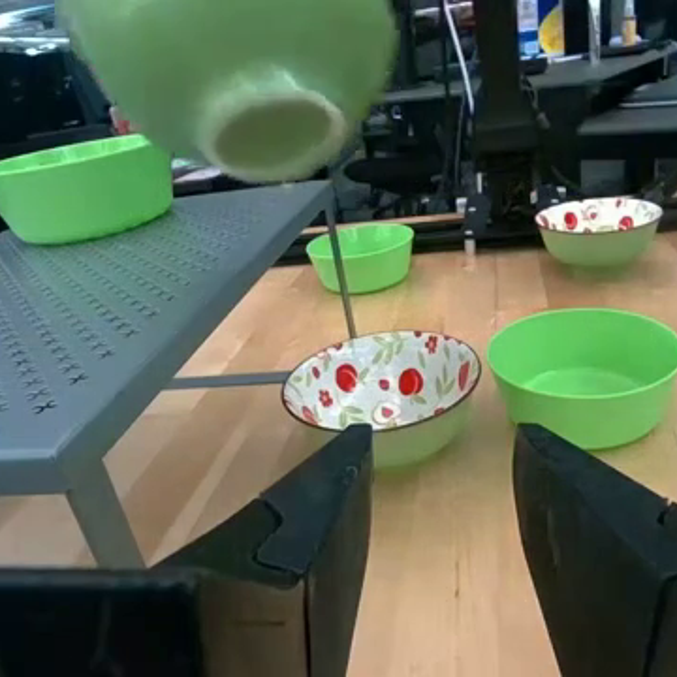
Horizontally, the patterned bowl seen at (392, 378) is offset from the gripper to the left.
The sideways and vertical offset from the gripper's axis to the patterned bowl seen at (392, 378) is 10 millimeters to the left and 112 millimeters down.
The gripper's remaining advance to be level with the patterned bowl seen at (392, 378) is 297 millimeters.
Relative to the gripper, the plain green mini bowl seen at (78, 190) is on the left.
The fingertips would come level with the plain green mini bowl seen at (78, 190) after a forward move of 259 millimeters.
